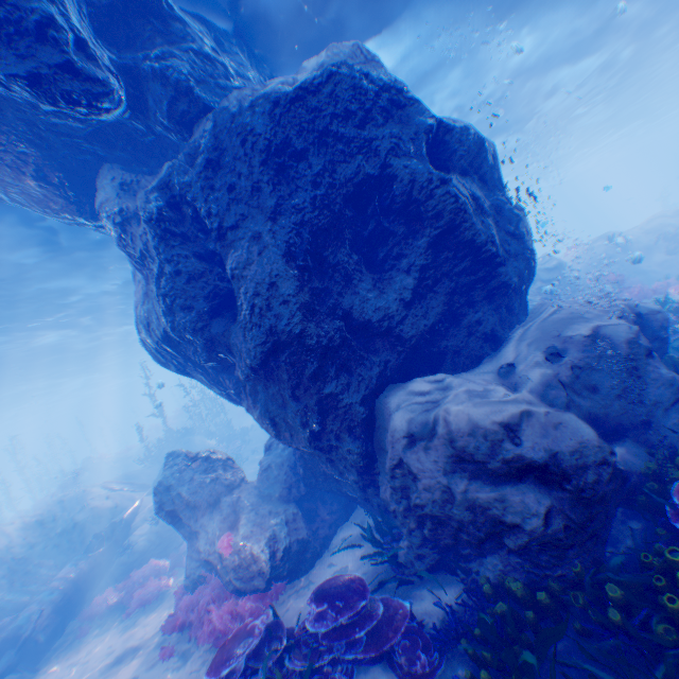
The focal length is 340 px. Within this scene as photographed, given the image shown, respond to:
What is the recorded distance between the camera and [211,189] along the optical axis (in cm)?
670

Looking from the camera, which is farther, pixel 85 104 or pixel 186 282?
pixel 186 282

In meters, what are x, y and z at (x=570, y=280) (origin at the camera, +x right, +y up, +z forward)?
(12.88, 3.29, 18.95)

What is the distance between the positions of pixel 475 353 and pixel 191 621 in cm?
892

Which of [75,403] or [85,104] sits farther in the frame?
[75,403]

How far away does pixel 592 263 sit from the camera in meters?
20.3

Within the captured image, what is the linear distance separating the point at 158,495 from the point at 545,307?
35.2 ft

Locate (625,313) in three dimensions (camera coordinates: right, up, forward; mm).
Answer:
(5718, 520, 6789)

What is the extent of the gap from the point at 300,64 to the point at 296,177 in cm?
672

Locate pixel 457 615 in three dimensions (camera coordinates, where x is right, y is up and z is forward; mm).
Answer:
(1817, -4245, 5215)

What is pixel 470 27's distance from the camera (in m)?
12.2

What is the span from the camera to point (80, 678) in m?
8.75

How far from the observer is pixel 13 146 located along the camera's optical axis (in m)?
6.64

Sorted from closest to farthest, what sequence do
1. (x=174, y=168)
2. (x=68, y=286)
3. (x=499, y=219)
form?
(x=174, y=168)
(x=499, y=219)
(x=68, y=286)

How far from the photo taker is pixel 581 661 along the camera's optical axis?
3.66m

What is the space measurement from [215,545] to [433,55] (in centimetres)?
1744

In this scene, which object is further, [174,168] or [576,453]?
[174,168]

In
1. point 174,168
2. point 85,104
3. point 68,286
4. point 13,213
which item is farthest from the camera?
point 68,286

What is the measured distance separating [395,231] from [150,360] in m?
56.3

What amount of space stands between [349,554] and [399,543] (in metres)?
1.87

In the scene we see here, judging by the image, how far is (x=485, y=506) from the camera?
15.1ft

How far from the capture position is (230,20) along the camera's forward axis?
27.2 feet

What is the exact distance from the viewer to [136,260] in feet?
26.6
